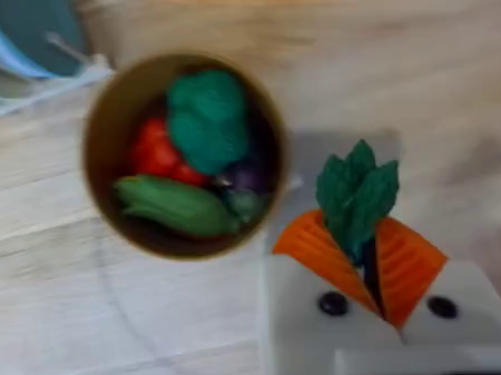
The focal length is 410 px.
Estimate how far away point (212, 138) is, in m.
0.27
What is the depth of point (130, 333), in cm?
37.0
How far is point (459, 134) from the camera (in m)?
0.34
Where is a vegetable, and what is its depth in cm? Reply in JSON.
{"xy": [169, 201], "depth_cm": 28.8}
